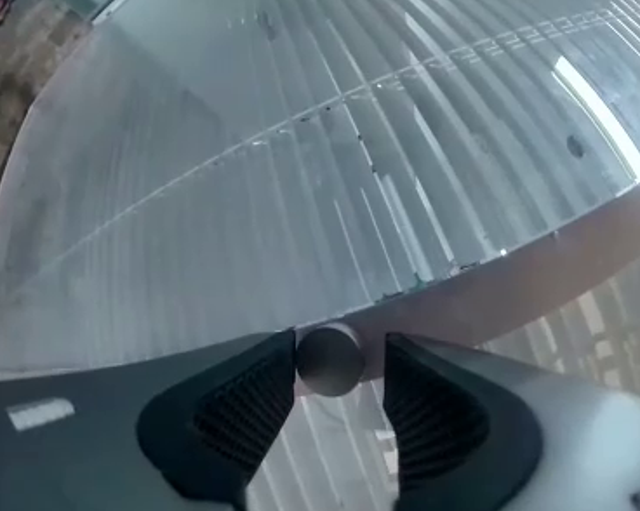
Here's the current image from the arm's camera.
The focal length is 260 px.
1. Any idea how far point x=399, y=315 is from the small round knob near x=327, y=362 in cm? Answer in a sentence.
Between point x=399, y=315 and the small round knob near x=327, y=362, the distance is 3.6cm.
2. Report the depth value at the small round knob near x=327, y=362. (in cm) Answer in a sentence.
Looking through the camera, the small round knob near x=327, y=362 is about 11.0cm away.
3. From the viewpoint of this shot, is point x=273, y=414 under 20cm away?
yep
4. how far away is point x=399, y=315 from the camera in this shot
(in cm) Tell me briefly.
Point x=399, y=315 lies at roughly 11.4cm from the camera.
5. what is distance of point x=414, y=329 to the camera
(in cm) Tell me briefly.
The picture puts point x=414, y=329 at a depth of 11.3cm.
